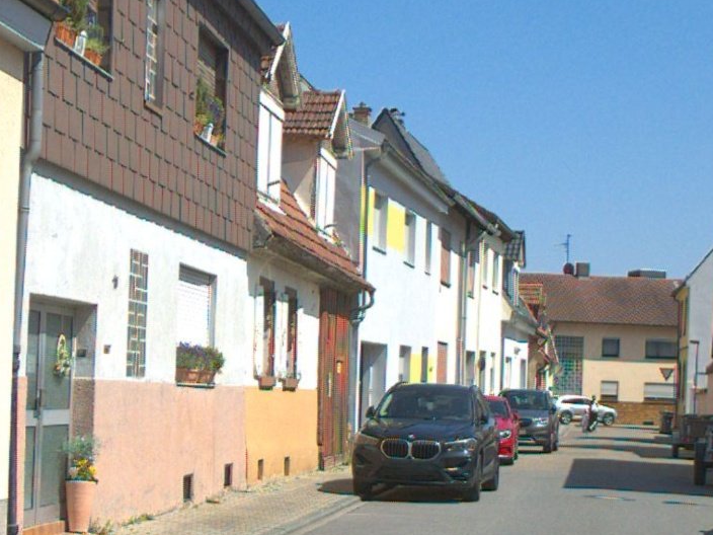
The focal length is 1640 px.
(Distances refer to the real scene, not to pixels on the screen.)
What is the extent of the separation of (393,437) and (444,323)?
70.7ft

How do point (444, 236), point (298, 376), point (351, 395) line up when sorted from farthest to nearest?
point (444, 236) > point (351, 395) > point (298, 376)

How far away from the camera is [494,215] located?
51.1m

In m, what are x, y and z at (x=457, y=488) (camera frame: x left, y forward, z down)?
(-1.53, 25.41, 3.25)

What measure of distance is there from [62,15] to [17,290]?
2.09 m

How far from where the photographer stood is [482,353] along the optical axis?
53733 millimetres

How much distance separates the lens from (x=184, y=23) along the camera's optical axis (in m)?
18.2

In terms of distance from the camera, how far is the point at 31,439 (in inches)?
557

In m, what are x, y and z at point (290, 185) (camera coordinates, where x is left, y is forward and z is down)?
(1.20, 29.72, -1.39)

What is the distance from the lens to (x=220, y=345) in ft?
67.8

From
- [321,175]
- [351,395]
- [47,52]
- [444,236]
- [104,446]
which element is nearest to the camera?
[47,52]

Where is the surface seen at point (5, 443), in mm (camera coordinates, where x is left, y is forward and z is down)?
(2746, 12571, 1304)

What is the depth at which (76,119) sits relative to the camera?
14303mm

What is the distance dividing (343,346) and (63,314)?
16233mm

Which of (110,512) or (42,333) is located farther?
(110,512)

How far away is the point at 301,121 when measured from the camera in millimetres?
29832

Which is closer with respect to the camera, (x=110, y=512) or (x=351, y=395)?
(x=110, y=512)

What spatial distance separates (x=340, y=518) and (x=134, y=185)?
5338 millimetres

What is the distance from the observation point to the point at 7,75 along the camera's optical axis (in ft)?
41.0

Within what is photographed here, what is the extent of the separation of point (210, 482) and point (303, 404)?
6.81 m

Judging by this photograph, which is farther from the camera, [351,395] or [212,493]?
[351,395]

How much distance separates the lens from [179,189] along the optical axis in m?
18.3

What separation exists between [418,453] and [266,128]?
5.49 m
